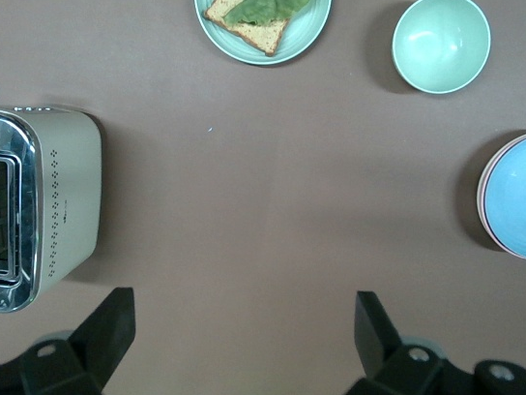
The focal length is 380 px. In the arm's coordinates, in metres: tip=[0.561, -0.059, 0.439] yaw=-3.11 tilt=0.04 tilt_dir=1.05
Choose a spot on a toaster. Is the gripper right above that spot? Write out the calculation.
Toaster: at (28, 161)
Going straight down, the gripper lands at: (268, 175)
Error right in the image ≈ -0.273 m
Error up in the image ≈ 0.046 m
Image right, in the arm's axes = (cos(yaw), sin(yaw)) = (cos(-3.11), sin(-3.11)) = (-1.000, -0.032)
Image up, in the arm's axes = (-sin(yaw), cos(yaw)) = (0.032, -1.000)
Move = error right × image right + error up × image up = -0.273 × (-1.000, -0.032) + 0.046 × (0.032, -1.000) = (0.274, -0.037) m
Target = tip + move = (0.561, -0.059) + (0.274, -0.037) = (0.835, -0.096) m
Length of the move = √(0.274² + (-0.037)²) = 0.276 m
Lined up (within 0.02 m)? 0.276 ≥ 0.02, so no
